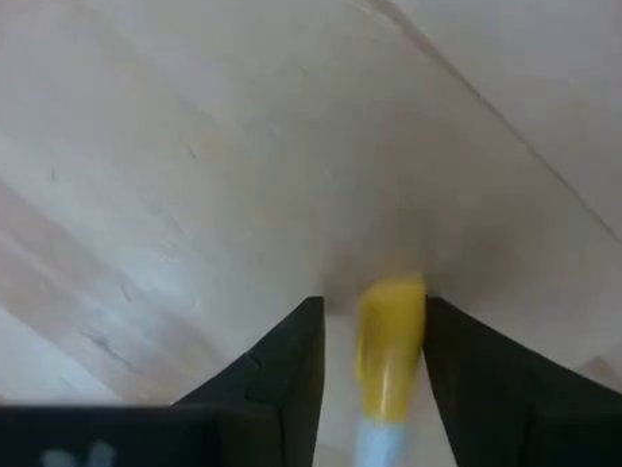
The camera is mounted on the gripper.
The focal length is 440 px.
To center the yellow cap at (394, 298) on the gripper's axis, what sideways and vertical motion is required? The move is 0.2 centimetres to the right and 1.1 centimetres up.
Give me the depth of the yellow cap. 9.1 centimetres or so.
